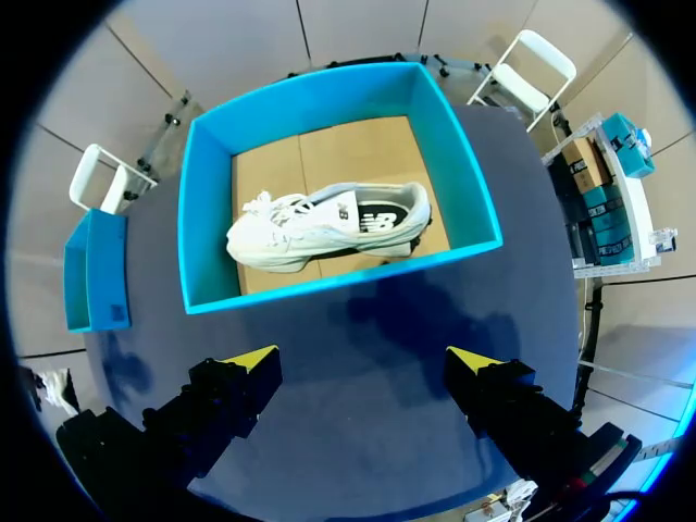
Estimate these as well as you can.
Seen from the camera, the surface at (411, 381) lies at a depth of 33.7 cm.
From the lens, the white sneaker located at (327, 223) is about 24.7 cm away.
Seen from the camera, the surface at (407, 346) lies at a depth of 34.2 cm.
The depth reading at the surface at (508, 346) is 34.0 cm.
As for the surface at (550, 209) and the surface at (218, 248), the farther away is the surface at (550, 209).
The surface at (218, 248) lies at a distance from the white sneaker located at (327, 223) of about 19.2 cm.
